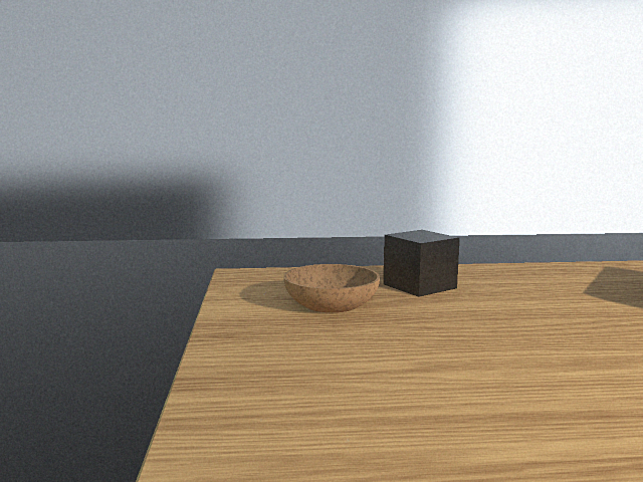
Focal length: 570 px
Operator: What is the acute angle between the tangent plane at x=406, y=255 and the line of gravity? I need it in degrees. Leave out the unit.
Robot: 0
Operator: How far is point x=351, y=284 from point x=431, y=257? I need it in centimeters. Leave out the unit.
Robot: 9
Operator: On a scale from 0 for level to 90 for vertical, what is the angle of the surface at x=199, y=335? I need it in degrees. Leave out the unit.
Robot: 0
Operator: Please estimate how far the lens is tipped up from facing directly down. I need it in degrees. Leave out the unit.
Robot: 79
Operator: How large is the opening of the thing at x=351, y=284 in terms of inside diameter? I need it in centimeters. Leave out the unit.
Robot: 9
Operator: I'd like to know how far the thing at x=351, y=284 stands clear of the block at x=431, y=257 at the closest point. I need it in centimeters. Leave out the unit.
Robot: 4
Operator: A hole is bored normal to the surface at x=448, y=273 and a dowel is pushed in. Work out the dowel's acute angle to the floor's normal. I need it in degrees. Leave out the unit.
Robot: 90
